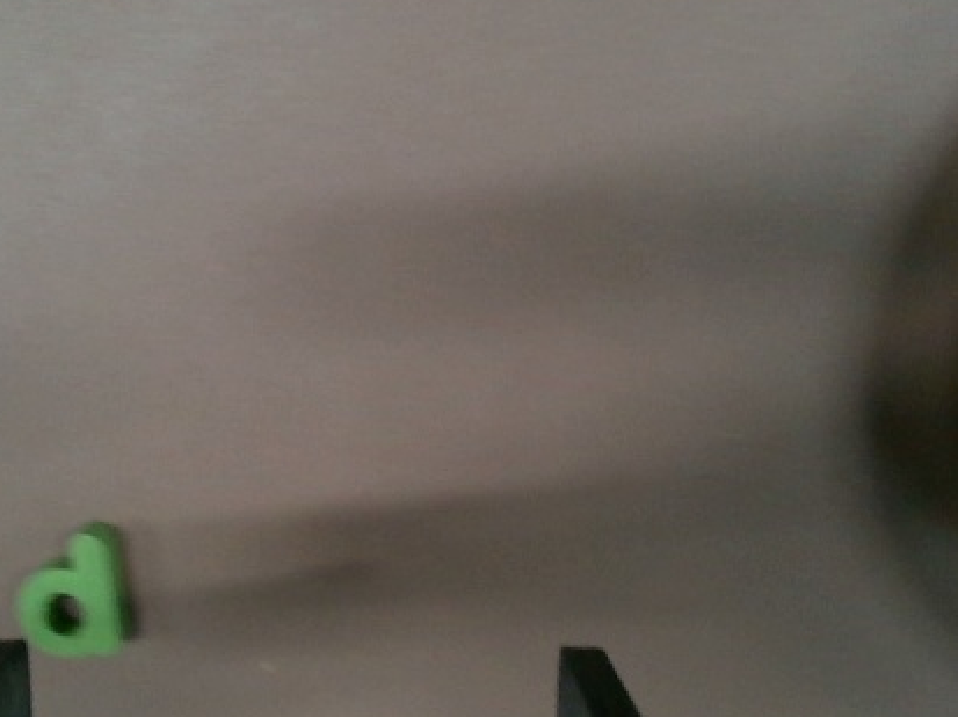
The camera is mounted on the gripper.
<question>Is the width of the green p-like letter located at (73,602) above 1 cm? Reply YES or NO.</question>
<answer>YES.</answer>
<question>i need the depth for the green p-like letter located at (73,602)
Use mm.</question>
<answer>Depth: 225 mm.</answer>
